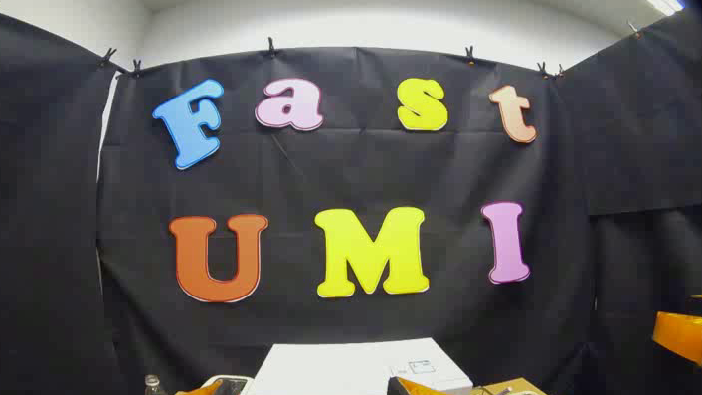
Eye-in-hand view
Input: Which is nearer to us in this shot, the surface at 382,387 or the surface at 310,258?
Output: the surface at 382,387
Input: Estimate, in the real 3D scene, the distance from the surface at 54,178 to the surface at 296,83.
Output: 85.9 cm
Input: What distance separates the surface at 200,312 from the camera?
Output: 79.4 cm
